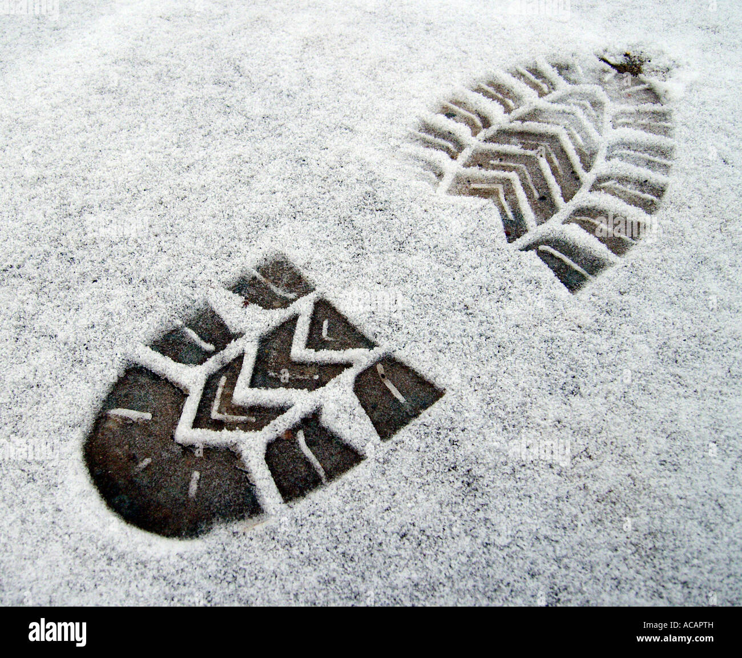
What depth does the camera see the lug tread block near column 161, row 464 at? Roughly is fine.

19 centimetres.

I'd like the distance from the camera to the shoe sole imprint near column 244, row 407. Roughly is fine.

20 centimetres.

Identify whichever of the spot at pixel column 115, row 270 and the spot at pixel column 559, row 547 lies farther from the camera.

The spot at pixel column 115, row 270.

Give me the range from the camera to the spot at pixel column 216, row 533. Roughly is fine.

18 centimetres.

